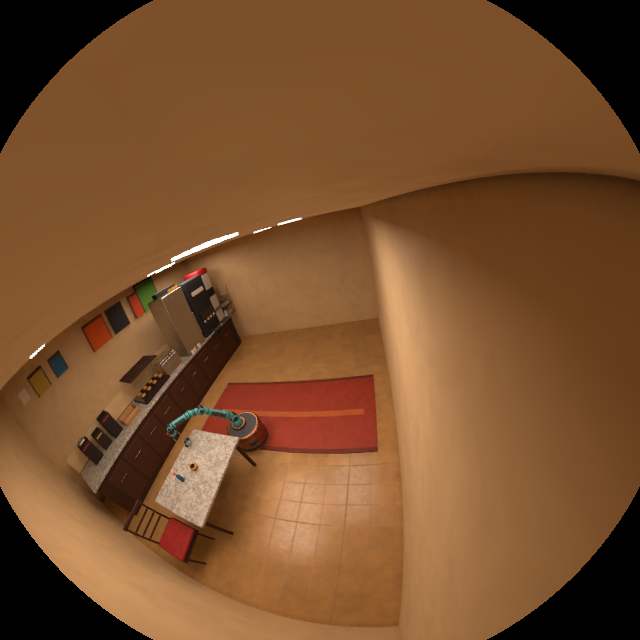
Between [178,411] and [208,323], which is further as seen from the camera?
[208,323]

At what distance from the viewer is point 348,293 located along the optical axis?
5690 mm

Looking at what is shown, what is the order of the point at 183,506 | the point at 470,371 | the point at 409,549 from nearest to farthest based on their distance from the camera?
the point at 470,371
the point at 409,549
the point at 183,506

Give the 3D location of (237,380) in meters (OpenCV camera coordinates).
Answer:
(-1.976, 1.449, 4.820)

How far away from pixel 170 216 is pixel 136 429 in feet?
14.311

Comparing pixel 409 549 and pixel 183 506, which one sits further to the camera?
pixel 183 506

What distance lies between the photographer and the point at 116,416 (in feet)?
8.630

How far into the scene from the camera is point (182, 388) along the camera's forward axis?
385.1 centimetres

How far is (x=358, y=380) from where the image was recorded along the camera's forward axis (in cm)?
398.3

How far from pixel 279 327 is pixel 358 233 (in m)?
3.543

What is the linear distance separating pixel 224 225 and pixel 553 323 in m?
0.595

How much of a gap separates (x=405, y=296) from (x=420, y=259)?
0.518 meters

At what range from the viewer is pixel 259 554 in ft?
4.776

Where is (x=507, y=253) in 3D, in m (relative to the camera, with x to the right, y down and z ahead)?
(0.301, -0.107, 0.246)

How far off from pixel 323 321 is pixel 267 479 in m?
4.423

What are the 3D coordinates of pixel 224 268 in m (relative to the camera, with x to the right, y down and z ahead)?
(-2.773, -1.495, 5.784)

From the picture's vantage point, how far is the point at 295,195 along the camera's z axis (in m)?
0.285

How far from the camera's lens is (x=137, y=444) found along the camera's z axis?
2.387m

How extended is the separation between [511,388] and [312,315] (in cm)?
592.2

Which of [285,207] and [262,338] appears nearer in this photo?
[285,207]

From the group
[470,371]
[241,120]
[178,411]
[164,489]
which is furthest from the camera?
[178,411]

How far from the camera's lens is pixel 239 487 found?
2.407 m

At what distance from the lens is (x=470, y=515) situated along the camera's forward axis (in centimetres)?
31.1
